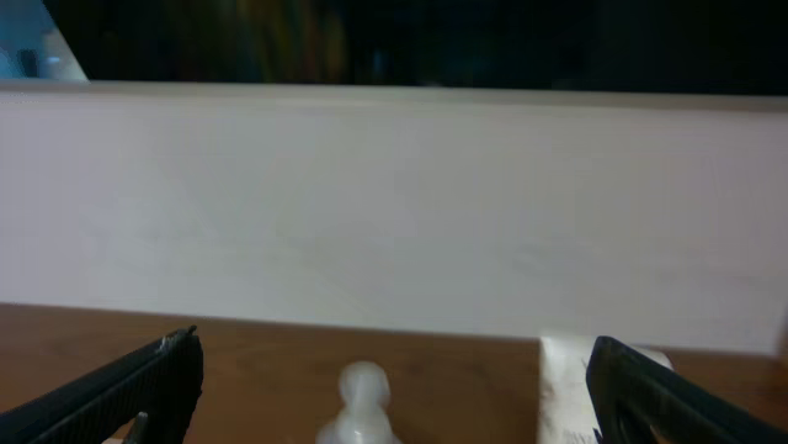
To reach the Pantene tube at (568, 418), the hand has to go right.
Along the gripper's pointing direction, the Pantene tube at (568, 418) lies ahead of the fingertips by 11.6 centimetres.
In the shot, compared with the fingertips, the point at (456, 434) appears lower.
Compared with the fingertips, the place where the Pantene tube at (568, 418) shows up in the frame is lower.
